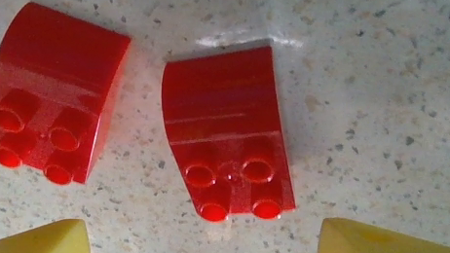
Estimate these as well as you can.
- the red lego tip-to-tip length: 5.0 cm
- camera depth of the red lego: 10.2 cm
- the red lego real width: 3.1 cm
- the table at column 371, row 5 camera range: 9.6 cm
